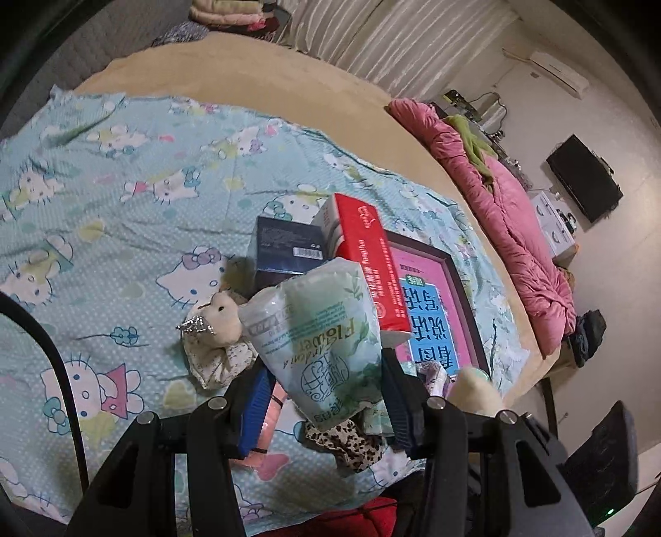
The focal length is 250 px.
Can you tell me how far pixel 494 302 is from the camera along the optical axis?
0.545 meters

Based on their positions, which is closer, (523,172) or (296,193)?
(296,193)

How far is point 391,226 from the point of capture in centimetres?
47.7

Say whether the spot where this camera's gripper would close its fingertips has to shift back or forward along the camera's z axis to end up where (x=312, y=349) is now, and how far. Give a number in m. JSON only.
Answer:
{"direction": "back", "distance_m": 0.030}

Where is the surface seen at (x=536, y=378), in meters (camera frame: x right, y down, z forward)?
(0.655, 0.281, 0.560)

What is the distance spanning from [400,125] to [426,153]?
216mm

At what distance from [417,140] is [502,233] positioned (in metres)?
0.548

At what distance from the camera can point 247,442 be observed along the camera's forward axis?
0.069 m

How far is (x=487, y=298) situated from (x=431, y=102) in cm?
309.0

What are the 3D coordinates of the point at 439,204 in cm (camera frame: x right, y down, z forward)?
(32.8, -24.8, 66.6)

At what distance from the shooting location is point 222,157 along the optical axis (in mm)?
341

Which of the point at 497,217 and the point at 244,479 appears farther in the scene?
the point at 497,217

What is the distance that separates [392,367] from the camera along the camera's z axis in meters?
0.100

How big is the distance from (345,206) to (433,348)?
244 millimetres

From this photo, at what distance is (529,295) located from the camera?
0.679m

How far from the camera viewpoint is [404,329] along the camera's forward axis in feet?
0.750

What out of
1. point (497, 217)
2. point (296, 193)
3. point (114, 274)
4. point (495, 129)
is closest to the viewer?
point (114, 274)

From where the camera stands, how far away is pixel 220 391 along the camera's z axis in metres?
0.203

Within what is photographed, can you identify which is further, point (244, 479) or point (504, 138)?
point (504, 138)

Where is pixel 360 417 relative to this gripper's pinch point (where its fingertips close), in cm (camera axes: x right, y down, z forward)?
(3.3, 9.4, 10.0)

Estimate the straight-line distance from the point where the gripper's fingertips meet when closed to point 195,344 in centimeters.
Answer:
13.2

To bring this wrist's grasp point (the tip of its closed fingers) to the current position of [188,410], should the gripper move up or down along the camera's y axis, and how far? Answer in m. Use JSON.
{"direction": "down", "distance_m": 0.070}

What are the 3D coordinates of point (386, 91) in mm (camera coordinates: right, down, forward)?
(679, -2285, 2215)

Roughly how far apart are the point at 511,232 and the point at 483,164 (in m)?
0.456

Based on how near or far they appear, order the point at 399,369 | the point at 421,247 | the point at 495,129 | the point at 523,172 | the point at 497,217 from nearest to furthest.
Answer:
the point at 399,369
the point at 421,247
the point at 497,217
the point at 523,172
the point at 495,129

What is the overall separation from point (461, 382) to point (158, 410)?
0.744ft

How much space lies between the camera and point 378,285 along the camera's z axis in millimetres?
240
